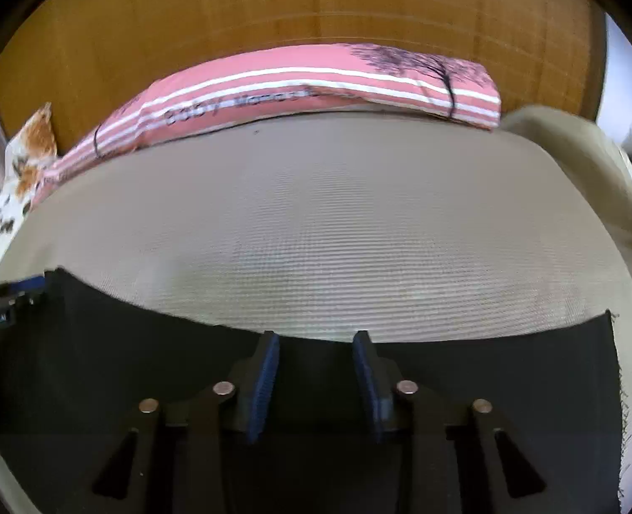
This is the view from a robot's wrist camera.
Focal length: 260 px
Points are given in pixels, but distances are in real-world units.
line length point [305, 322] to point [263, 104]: 11.1 in
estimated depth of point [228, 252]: 6.8 in
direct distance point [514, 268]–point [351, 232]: 4.8 in
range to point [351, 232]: 6.9 in
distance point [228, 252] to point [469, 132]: 13.1 in
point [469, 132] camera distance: 10.9 in
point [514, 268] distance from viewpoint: 5.7 in
